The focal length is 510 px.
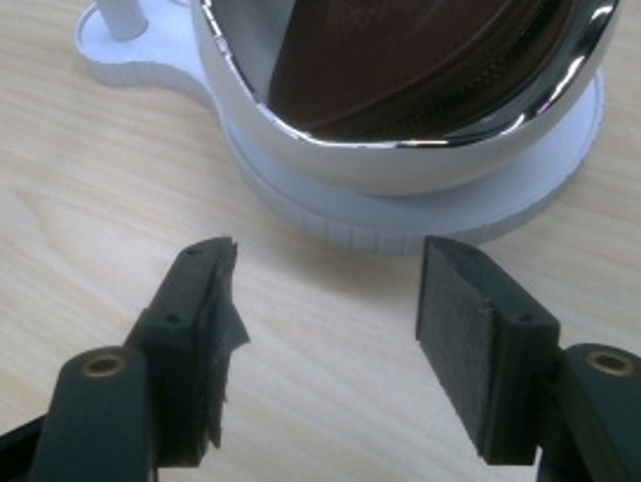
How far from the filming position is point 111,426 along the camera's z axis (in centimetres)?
5.6

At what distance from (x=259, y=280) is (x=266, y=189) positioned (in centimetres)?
3.8

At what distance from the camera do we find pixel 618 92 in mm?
238

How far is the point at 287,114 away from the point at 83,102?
0.496ft

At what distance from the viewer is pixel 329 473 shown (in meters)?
0.169

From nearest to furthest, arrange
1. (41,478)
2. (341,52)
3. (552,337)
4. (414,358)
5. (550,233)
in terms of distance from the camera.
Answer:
(41,478) < (552,337) < (341,52) < (414,358) < (550,233)

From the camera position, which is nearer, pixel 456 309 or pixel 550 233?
pixel 456 309

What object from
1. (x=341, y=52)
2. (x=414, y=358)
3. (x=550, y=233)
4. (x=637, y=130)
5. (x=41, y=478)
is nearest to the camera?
(x=41, y=478)

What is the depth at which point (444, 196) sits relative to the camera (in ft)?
0.652

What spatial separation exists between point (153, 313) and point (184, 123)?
18.8 centimetres

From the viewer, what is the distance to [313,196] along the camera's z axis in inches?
8.03

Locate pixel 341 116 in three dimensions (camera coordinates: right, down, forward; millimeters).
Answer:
(6, -37, 153)

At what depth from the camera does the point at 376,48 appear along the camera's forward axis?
0.509 feet

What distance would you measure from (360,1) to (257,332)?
122 mm

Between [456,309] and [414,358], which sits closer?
[456,309]

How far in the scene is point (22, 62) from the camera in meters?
0.274

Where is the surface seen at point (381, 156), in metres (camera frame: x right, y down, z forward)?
(0.017, -0.024, 0.147)

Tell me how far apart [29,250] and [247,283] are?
10.2 centimetres

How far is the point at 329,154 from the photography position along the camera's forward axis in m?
0.148

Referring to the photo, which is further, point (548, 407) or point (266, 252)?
point (266, 252)

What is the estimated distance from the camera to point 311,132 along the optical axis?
155 mm

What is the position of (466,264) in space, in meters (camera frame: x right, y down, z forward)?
(0.026, 0.004, 0.092)

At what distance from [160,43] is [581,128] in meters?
0.197
